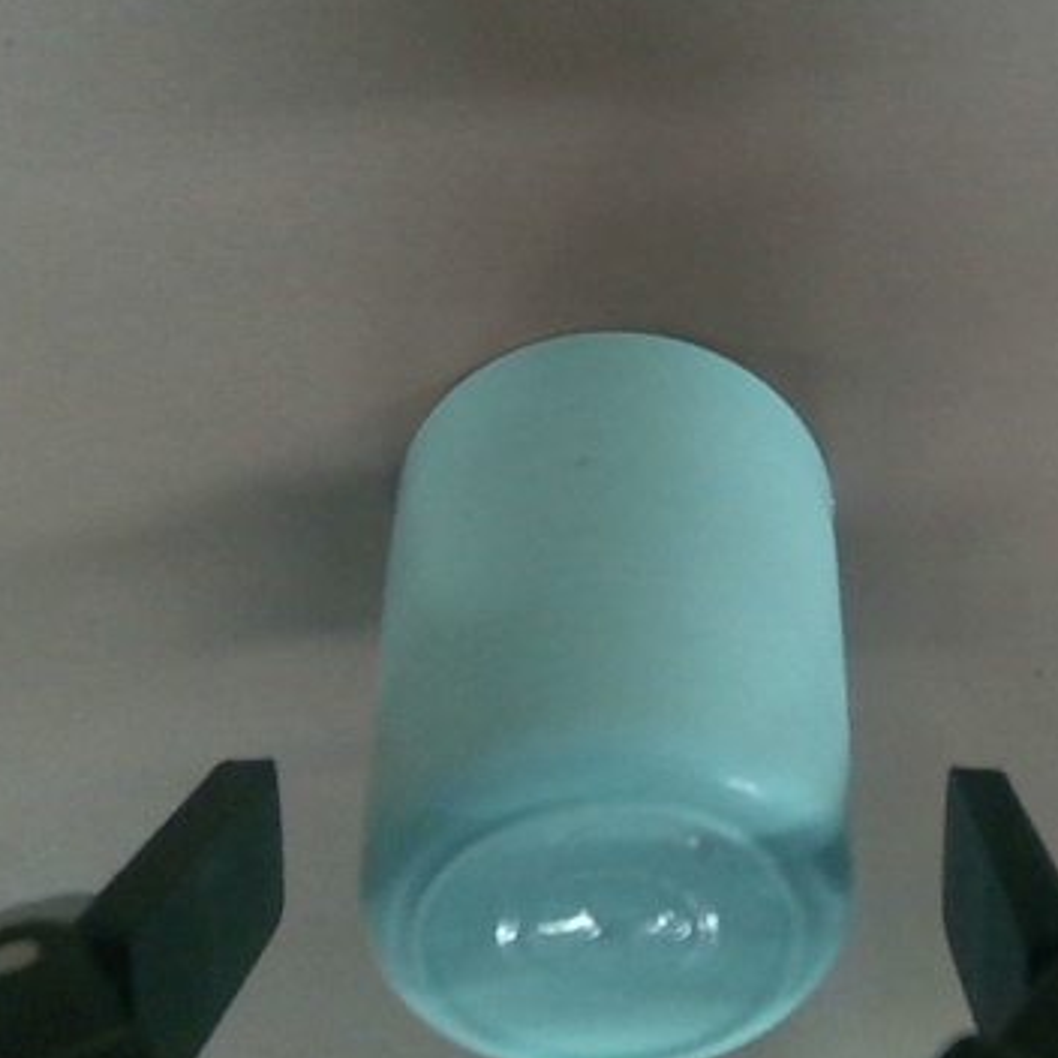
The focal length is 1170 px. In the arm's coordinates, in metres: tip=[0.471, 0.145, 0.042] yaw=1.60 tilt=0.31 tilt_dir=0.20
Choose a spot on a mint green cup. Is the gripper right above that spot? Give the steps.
Mint green cup: at (611, 701)
Spot straight below the gripper: (625, 797)
Gap right in the picture ≈ 0.000 m
Gap up in the picture ≈ 0.039 m
Picture right, in the arm's axes = (cos(yaw), sin(yaw)) = (cos(1.60), sin(1.60)) = (-0.029, 1.000)
Picture up, in the arm's axes = (-sin(yaw), cos(yaw)) = (-1.000, -0.029)
Move = gap right × picture right + gap up × picture up = 0.000 × (-0.029, 1.000) + 0.039 × (-1.000, -0.029) = (-0.039, -0.001) m
Target = tip + move = (0.471, 0.145) + (-0.039, -0.001) = (0.432, 0.144) m
Distance to move = √((-0.039)² + (-0.001)²) = 0.039 m
Lined up (within 0.02 m)? 0.039 ≥ 0.02, so no
